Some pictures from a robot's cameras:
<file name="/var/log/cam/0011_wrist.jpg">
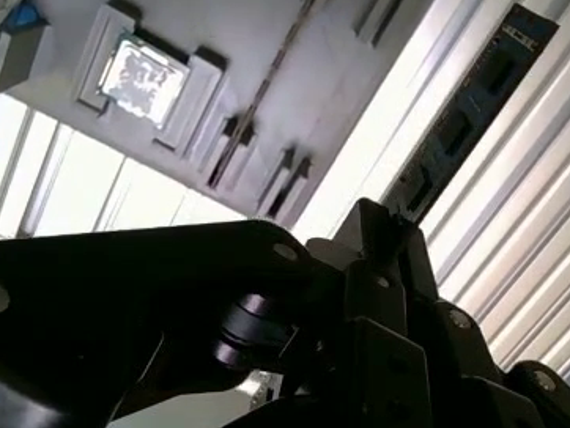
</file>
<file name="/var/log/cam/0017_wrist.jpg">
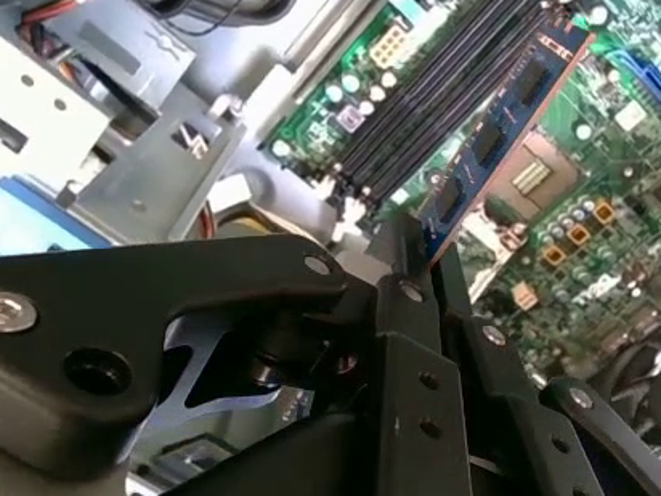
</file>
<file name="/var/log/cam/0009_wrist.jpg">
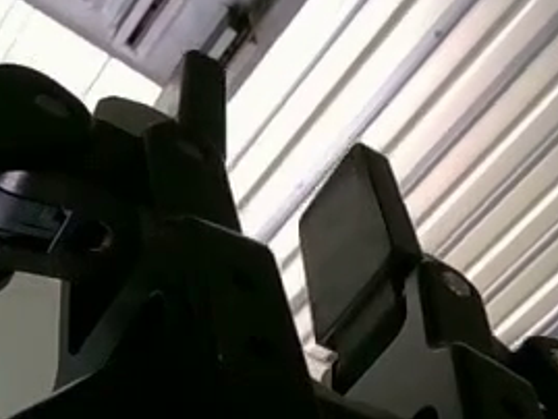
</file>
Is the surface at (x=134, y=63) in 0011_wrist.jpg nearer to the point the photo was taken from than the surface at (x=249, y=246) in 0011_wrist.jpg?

No.

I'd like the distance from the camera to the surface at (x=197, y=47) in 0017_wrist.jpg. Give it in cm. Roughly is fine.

About 34 centimeters.

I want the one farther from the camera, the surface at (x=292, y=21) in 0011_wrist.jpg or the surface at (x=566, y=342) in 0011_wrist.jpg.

The surface at (x=566, y=342) in 0011_wrist.jpg.

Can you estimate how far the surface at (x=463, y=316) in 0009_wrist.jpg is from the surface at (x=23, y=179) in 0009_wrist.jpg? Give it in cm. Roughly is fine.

About 6 centimeters.

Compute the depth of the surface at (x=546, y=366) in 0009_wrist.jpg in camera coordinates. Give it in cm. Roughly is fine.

About 11 centimeters.

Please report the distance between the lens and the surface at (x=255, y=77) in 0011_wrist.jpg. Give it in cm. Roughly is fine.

About 34 centimeters.

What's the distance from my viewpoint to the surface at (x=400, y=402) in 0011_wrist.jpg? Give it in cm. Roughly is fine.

About 8 centimeters.

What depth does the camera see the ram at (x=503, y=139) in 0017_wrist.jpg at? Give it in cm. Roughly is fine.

About 14 centimeters.

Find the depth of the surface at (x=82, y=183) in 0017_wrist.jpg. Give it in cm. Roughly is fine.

About 22 centimeters.

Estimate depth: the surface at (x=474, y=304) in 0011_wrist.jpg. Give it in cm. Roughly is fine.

About 39 centimeters.

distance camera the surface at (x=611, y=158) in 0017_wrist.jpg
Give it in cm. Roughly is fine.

About 33 centimeters.

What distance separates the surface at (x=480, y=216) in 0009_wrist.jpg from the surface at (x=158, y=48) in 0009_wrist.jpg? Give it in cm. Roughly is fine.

About 18 centimeters.

